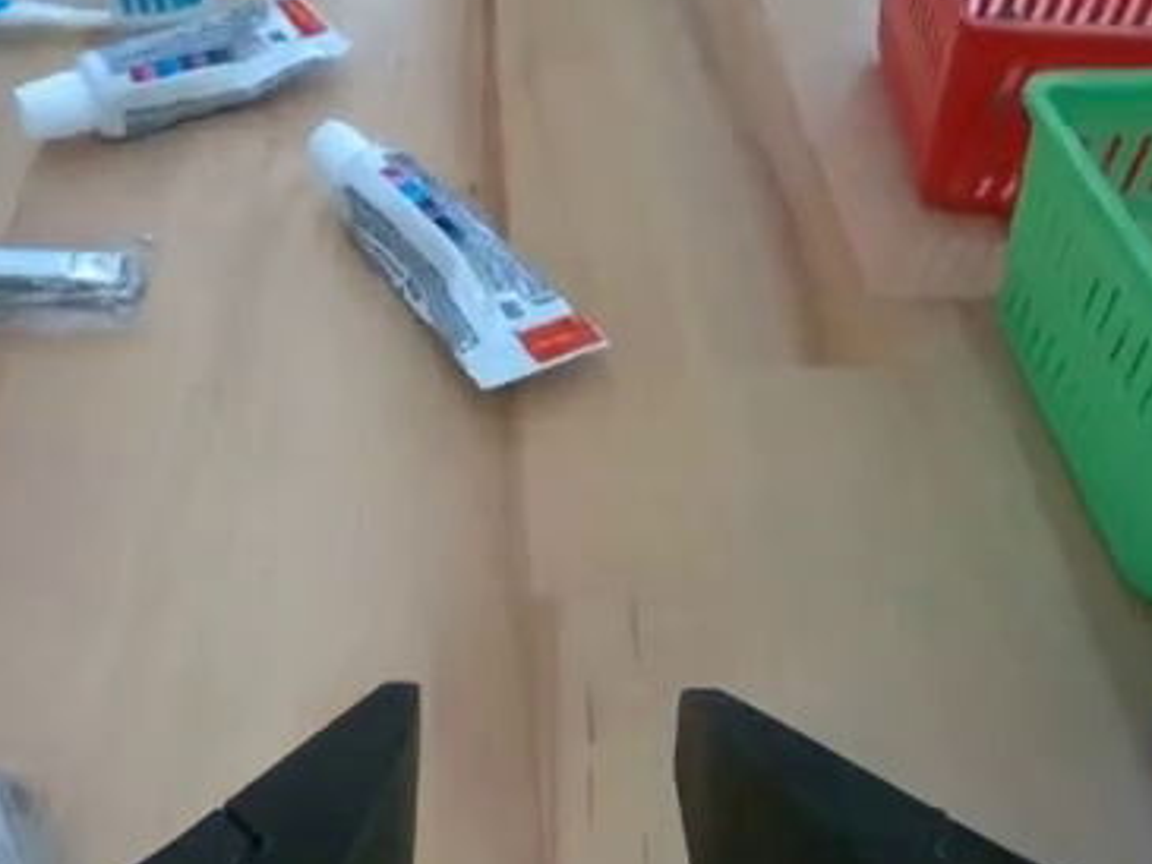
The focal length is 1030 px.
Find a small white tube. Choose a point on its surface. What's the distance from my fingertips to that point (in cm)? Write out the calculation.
Where the fingertips would meet: at (571, 725), depth ≈ 10.9 cm
Small white tube: at (484, 301), depth ≈ 24.0 cm
Ahead = object depth - fingertip depth = 24.0 - 10.9 = 13.1 cm
Right of the fingertips ≈ -0.8 cm
Down from the fingertips ≈ -7.7 cm
Straight-line distance = sqrt(ahead^2 + right^2 + down^2) = sqrt(13.1^2 + (-0.8)^2 + (-7.7)^2) = 15.2 cm
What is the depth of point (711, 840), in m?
0.093
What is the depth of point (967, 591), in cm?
20.9
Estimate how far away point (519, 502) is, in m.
0.224
